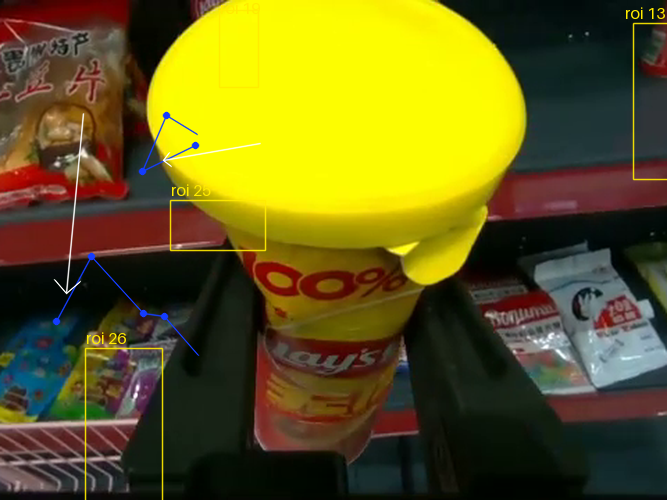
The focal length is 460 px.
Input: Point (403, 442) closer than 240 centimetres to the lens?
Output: yes
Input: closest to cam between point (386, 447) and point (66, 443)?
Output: point (66, 443)
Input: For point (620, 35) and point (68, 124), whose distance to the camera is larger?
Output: point (620, 35)
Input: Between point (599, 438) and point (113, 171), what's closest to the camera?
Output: point (113, 171)
